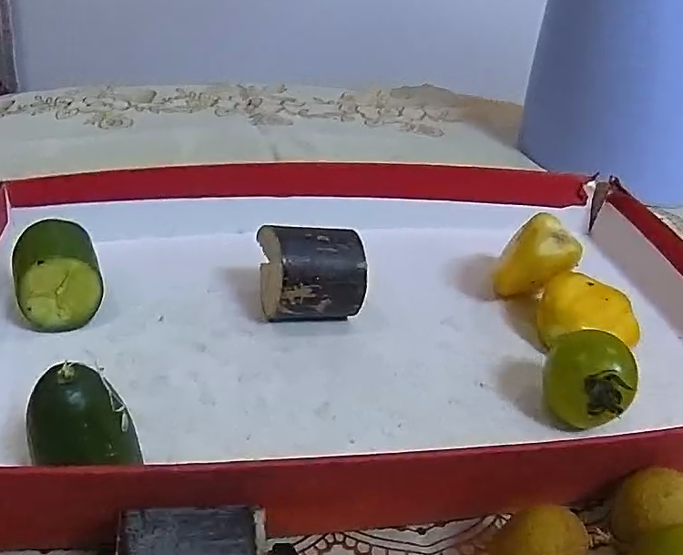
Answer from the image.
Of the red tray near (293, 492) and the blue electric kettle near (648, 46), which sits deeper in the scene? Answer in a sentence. That's the blue electric kettle.
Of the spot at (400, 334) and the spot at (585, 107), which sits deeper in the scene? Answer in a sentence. That's the spot at (585, 107).
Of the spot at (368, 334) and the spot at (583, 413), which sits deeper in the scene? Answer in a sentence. That's the spot at (368, 334).
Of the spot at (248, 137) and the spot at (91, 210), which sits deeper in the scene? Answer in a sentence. That's the spot at (248, 137).
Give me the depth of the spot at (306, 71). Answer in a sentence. It's roughly 1198 mm from the lens.
